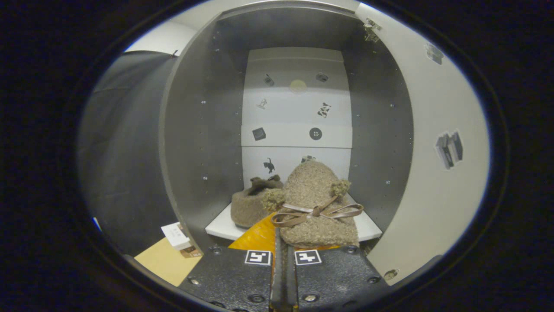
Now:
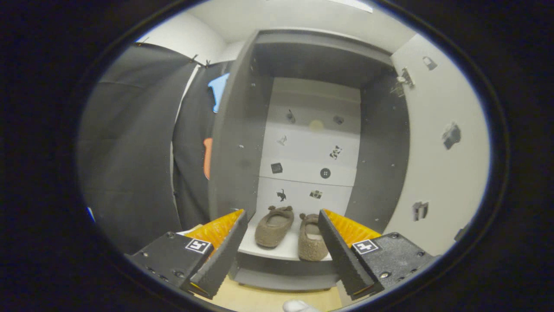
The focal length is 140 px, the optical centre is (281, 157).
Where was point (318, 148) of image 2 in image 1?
[303, 107]
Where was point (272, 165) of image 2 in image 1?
[254, 131]
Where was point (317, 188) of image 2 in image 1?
[309, 153]
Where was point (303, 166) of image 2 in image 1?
[288, 128]
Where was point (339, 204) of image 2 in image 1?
[338, 169]
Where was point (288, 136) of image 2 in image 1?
[267, 99]
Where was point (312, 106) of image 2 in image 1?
[291, 68]
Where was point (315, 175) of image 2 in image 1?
[304, 137]
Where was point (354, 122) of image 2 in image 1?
[340, 79]
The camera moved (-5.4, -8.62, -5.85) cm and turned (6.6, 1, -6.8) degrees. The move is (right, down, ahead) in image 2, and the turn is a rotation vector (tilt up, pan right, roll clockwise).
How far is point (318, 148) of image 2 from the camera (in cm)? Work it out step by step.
Match in image 1: (303, 107)
Lens distortion: too large to triangulate
Estimated depth ≈ 49.3 cm
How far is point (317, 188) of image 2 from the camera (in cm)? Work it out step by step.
Match in image 1: (309, 153)
Lens distortion: too large to triangulate
Estimated depth ≈ 49.1 cm
